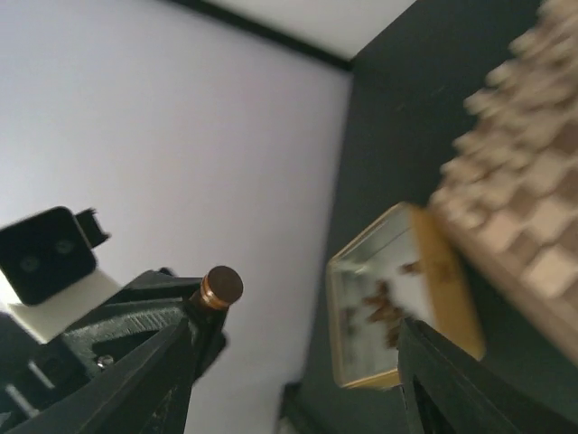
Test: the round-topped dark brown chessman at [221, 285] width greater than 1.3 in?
No

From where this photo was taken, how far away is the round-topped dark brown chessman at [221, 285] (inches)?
5.3 in

